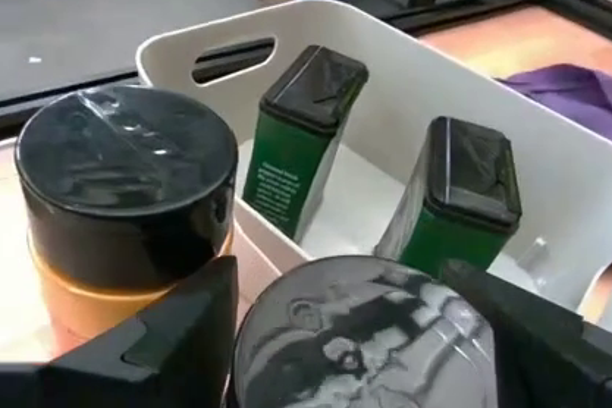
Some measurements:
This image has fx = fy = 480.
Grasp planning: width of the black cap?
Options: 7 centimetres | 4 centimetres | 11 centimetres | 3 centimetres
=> 4 centimetres
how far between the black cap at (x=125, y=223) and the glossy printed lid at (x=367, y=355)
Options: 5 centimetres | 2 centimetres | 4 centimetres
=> 5 centimetres
